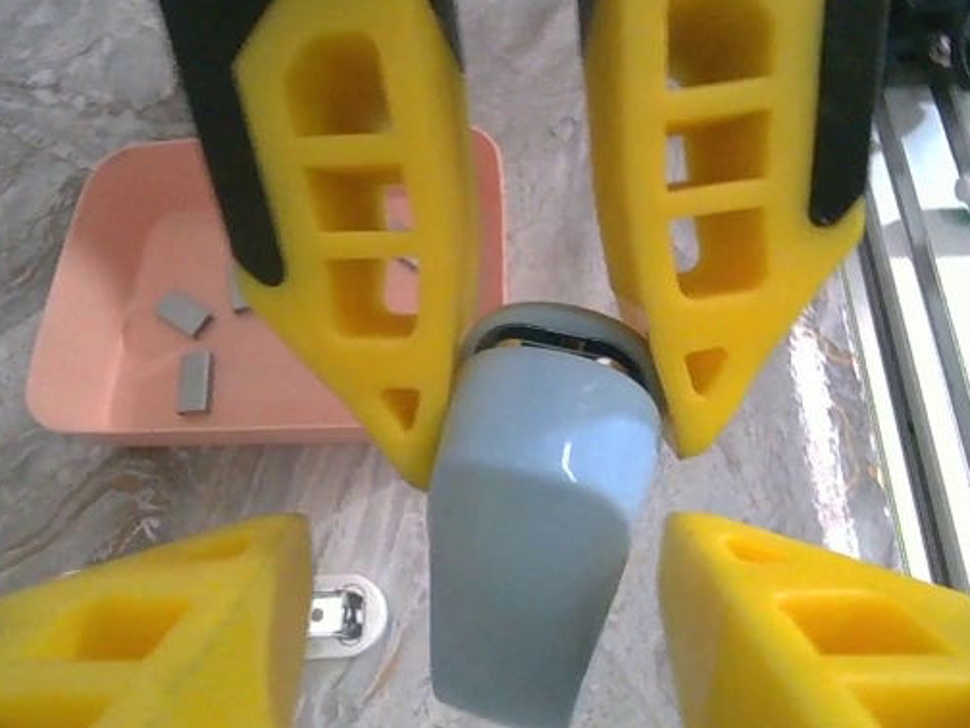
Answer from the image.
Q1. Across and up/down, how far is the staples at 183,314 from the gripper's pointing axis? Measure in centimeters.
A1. left: 13.2 cm; down: 8.8 cm

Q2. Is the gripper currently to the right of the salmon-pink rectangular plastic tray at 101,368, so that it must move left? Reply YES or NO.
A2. YES

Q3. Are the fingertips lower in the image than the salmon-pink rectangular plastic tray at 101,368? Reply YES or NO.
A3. YES

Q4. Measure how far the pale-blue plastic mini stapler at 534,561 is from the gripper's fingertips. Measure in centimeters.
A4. 1.2 cm

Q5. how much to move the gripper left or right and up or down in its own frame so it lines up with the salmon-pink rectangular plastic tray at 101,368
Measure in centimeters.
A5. left: 16.3 cm; down: 10.3 cm

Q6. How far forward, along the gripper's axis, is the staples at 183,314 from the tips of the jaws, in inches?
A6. 8.7 in

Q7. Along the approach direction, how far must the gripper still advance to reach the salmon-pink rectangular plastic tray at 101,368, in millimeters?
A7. 200 mm

